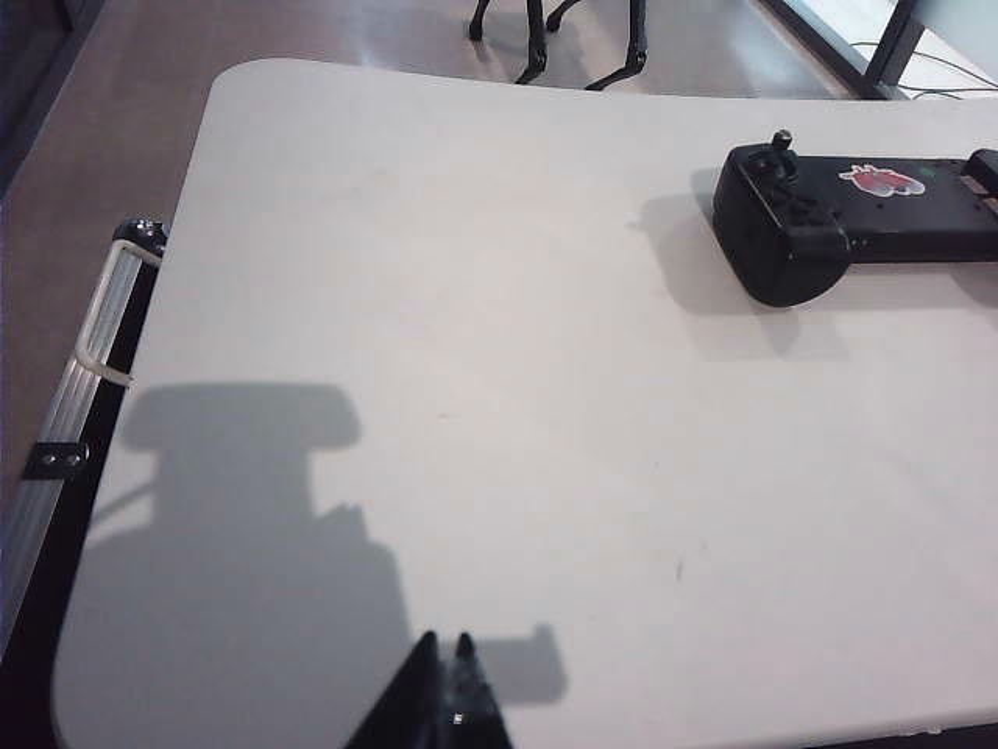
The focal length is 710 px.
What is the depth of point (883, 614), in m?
0.265
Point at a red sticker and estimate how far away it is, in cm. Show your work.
Pixel: (884, 183)
Edges: (850, 171), (918, 194)
Apparent size = √((918 − 850)² + (194 − 171)²) = 72 px
Real size ≈ 4.0 cm
Distance from the camera = focal length × real size / apparent size = 710 × 4.0 / 72 = 39.4 cm
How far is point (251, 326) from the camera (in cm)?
32.4
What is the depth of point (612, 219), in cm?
41.5
